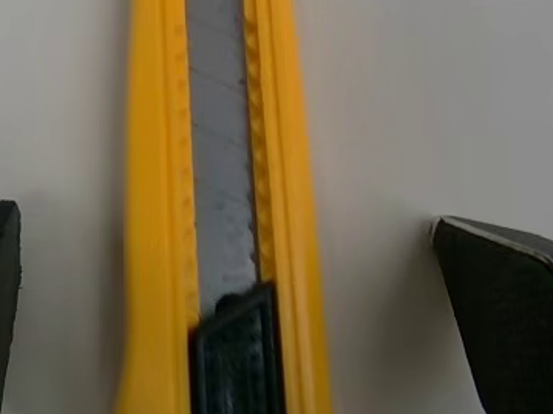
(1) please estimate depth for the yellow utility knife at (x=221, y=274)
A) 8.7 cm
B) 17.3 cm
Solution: A
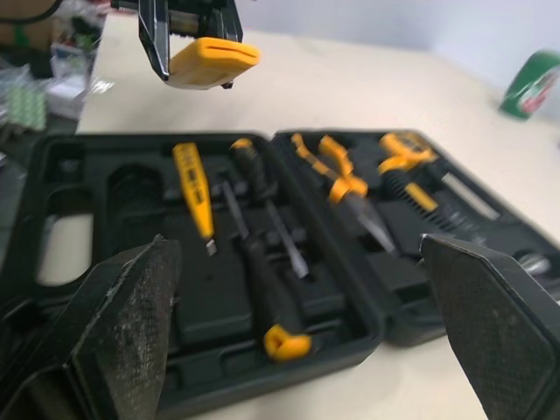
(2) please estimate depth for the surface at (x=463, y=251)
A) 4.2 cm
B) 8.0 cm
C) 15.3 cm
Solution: B
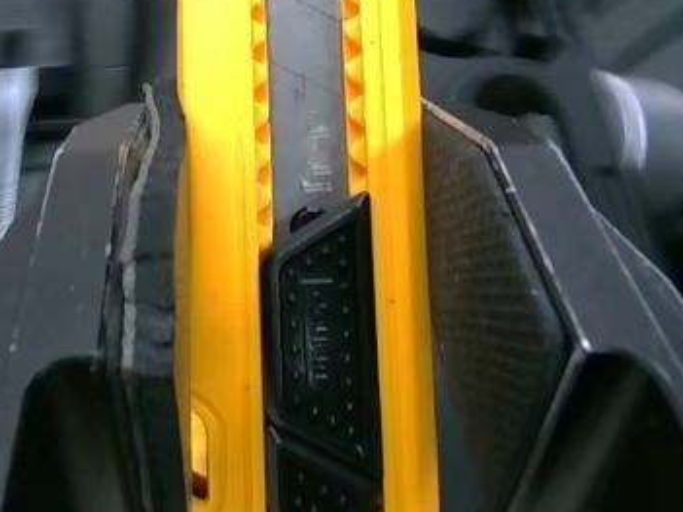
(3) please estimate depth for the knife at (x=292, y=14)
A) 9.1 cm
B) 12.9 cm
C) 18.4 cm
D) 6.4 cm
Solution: A
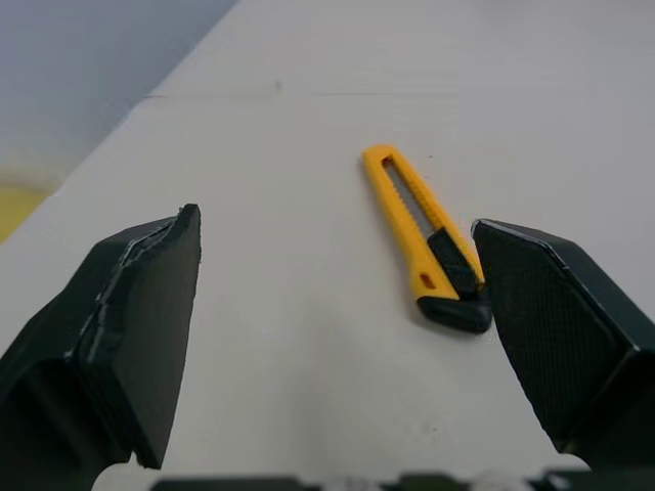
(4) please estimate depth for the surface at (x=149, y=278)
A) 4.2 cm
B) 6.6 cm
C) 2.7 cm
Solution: B
